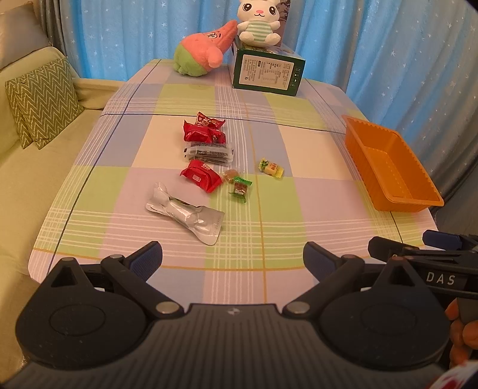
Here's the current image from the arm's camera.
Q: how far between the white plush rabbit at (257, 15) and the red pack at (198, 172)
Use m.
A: About 0.506 metres
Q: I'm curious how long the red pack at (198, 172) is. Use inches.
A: About 2.3 inches
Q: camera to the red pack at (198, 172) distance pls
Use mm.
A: About 352 millimetres
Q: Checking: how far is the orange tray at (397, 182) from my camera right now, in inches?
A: About 18.0 inches
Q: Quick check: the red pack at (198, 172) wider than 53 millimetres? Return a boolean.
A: False
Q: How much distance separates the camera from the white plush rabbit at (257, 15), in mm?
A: About 493 millimetres
